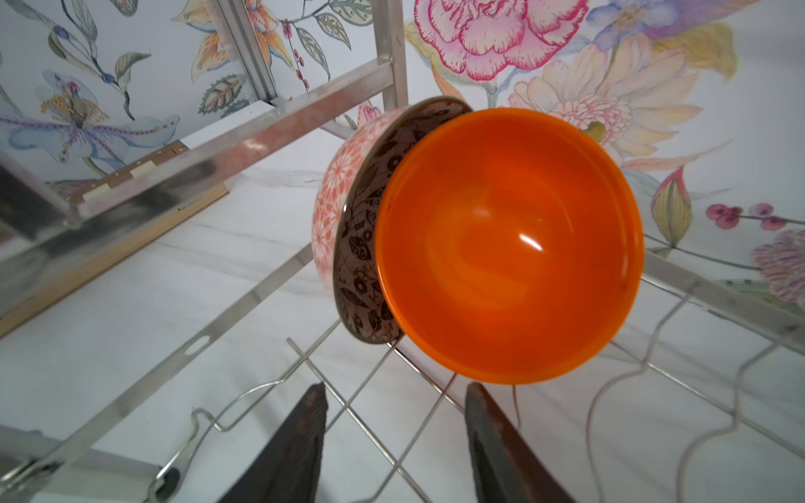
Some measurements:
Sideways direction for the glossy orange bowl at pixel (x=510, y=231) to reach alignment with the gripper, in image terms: left.
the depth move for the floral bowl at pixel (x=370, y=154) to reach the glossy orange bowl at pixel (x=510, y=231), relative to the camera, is farther
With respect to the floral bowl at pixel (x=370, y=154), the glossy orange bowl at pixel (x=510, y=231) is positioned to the right in the frame.
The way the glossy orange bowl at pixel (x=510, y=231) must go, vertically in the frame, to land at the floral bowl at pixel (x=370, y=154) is up.
